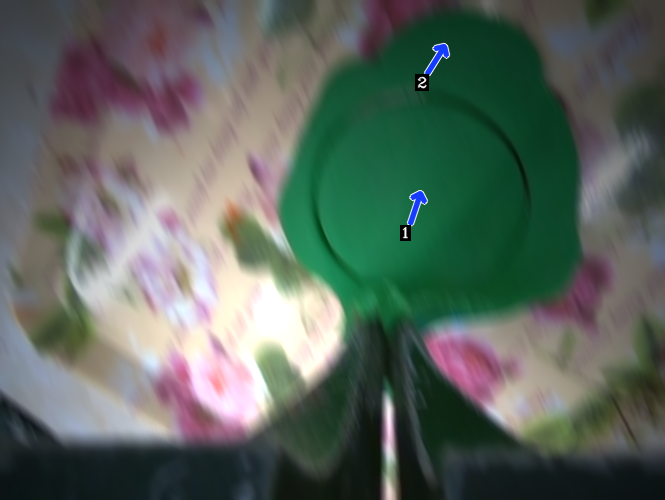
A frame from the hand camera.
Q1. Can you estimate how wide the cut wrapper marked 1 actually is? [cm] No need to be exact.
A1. 9

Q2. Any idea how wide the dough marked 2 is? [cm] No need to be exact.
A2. 9

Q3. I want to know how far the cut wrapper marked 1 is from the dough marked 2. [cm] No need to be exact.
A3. 4

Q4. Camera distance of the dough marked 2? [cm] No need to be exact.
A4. 15

